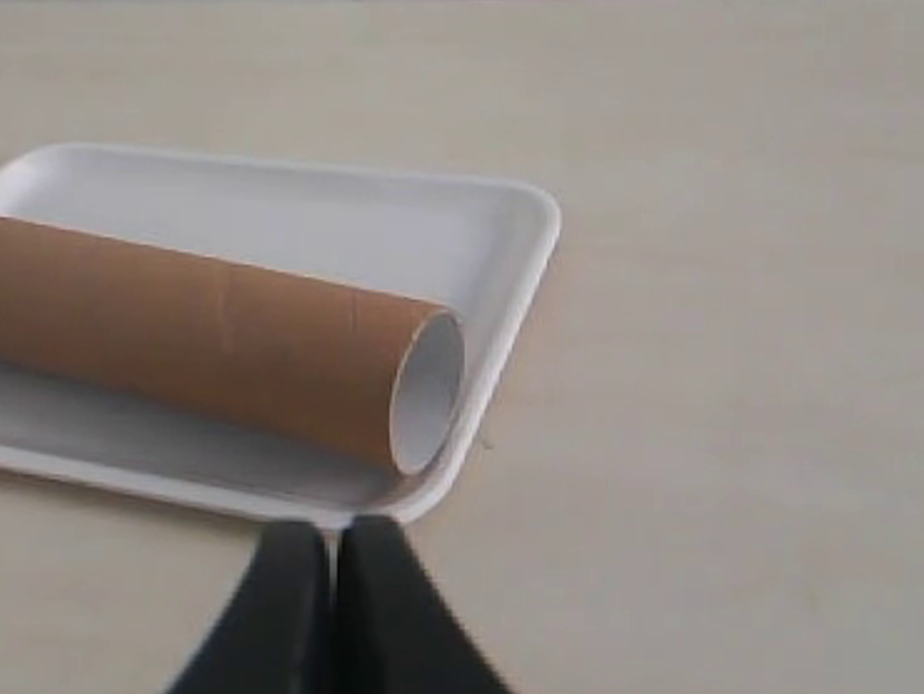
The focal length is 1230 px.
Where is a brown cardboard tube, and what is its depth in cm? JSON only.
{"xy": [330, 365], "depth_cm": 35.7}
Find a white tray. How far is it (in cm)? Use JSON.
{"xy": [453, 240], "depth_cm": 49.3}
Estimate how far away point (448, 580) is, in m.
0.35
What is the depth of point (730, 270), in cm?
45.6
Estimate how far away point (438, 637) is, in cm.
9.3
